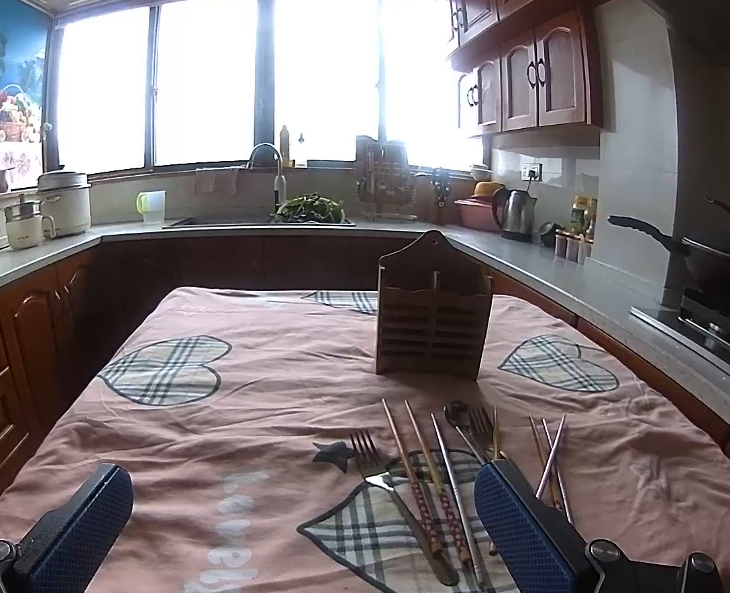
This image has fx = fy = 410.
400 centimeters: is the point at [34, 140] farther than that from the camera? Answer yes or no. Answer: No.
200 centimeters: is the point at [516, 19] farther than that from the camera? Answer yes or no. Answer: No.
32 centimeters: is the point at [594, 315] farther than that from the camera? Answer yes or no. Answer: Yes.
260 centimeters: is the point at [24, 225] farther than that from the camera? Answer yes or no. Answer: No.
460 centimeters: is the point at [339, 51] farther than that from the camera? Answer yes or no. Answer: No.
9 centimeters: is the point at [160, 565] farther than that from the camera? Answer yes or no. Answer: Yes.
